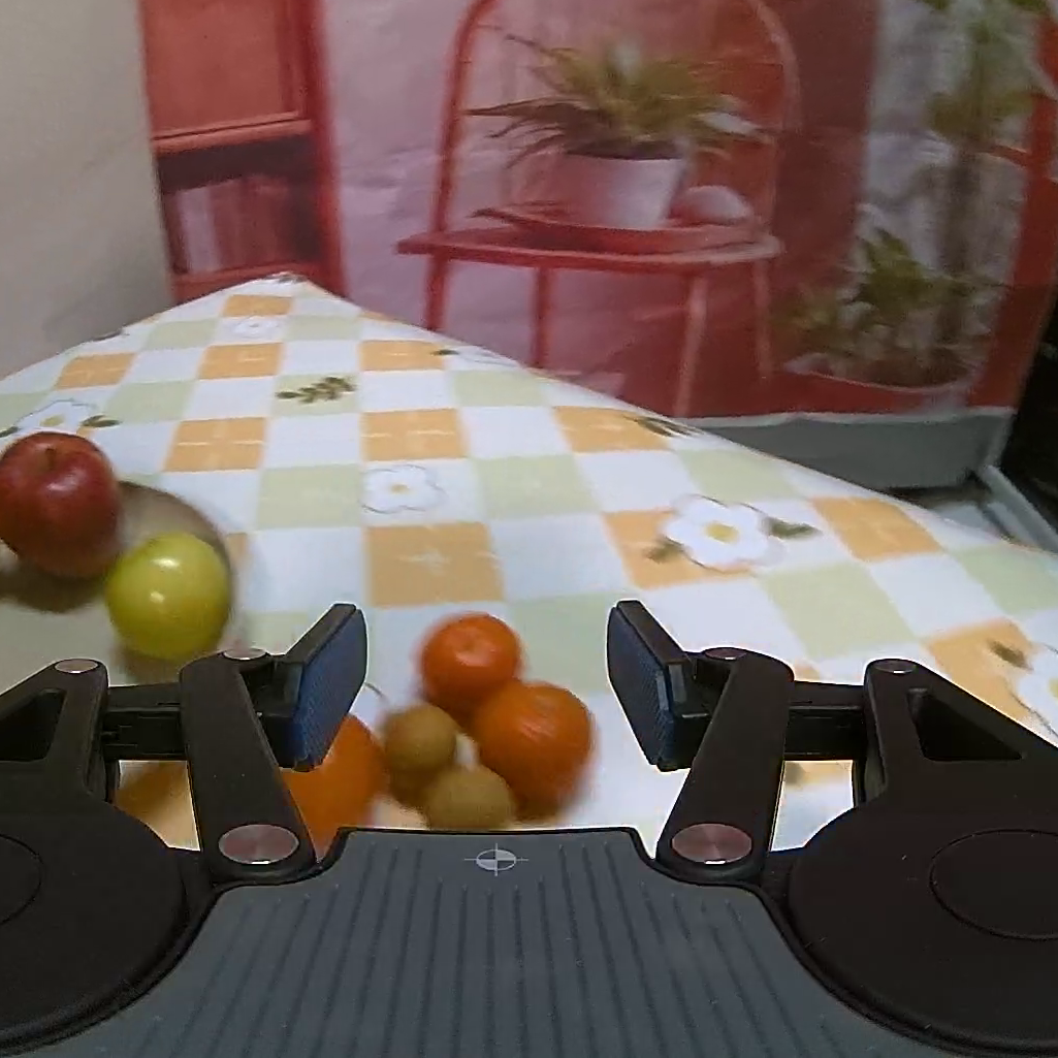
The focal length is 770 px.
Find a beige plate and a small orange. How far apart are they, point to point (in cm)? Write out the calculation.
Beige plate: at (32, 621), depth ≈ 28.1 cm
Small orange: at (468, 654), depth ≈ 25.2 cm
Gap across the image ≈ 18.7 cm
Depth gap = 28.1 − 25.2 = 2.9 cm
Distance = √(gap across the image² + depth gap²) = √(18.7² + 2.9²) = 18.9 cm
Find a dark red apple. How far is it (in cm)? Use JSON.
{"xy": [55, 491], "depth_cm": 27.7}
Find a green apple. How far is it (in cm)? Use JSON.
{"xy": [169, 589], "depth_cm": 25.0}
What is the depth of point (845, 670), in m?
0.270
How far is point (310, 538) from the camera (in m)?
0.346
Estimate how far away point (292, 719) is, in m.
0.100
